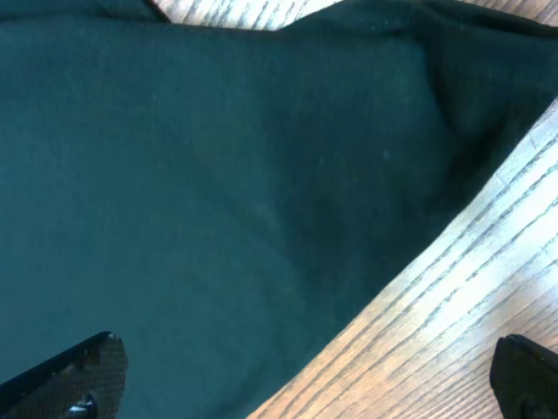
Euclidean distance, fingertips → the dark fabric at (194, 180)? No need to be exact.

approx. 12 cm

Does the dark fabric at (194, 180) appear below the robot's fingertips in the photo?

no

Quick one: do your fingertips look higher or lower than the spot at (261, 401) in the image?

higher

